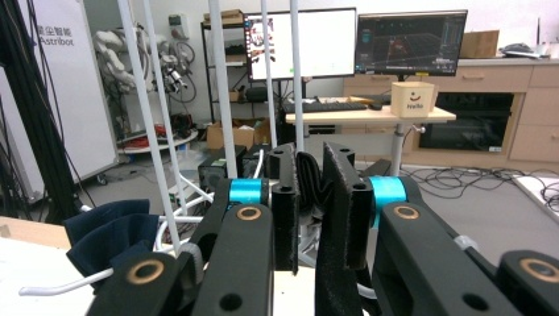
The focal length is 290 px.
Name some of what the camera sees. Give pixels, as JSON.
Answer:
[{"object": "dark cloth strip", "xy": [310, 179]}]

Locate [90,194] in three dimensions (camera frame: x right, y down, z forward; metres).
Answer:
(-1.426, 0.278, 2.142)

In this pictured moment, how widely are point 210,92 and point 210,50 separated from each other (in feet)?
1.595

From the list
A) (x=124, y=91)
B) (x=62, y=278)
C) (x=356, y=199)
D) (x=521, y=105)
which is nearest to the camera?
(x=356, y=199)

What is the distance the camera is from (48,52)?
1.813 meters

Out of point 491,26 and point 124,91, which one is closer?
point 491,26

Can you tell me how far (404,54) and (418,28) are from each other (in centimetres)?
14.4

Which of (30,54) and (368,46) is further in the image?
(368,46)

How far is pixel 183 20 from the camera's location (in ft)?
10.416

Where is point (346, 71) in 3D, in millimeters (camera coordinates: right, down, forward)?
(376, -488, 1631)

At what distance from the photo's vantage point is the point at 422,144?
7.871ft

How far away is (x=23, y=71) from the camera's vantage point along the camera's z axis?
1106 mm

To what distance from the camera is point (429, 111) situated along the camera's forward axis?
51.35 inches

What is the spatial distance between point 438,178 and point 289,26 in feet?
5.147

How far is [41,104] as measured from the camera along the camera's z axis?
3.799 feet

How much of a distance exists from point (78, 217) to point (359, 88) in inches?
94.91

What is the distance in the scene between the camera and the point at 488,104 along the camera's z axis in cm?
215.3

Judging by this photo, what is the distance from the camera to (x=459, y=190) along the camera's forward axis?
197.8cm
